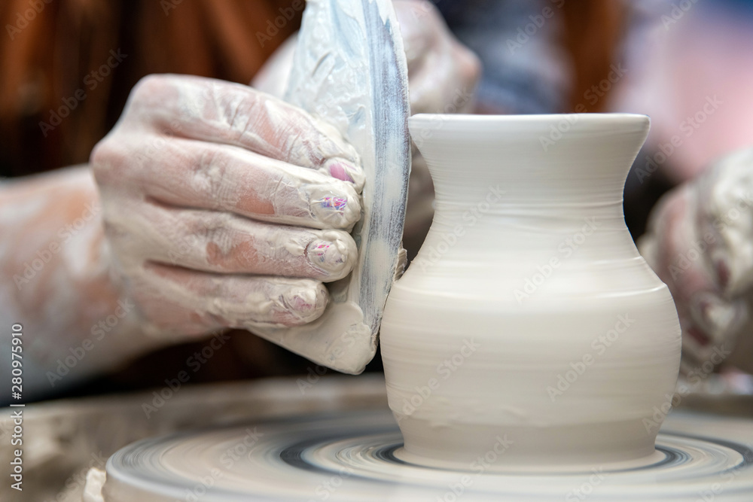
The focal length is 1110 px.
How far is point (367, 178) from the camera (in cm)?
38.5
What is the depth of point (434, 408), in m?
0.366
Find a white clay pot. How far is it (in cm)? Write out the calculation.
Position in the image: (528, 303)
Edges: (528, 117), (528, 469)
Size in pixels = 469 − 117 = 352 px
Actual size ≈ 11.5 cm
Depth = focal length × actual size / size in pixels = 1110 × 11.5 / 352 = 36.3 cm
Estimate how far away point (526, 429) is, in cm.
35.3
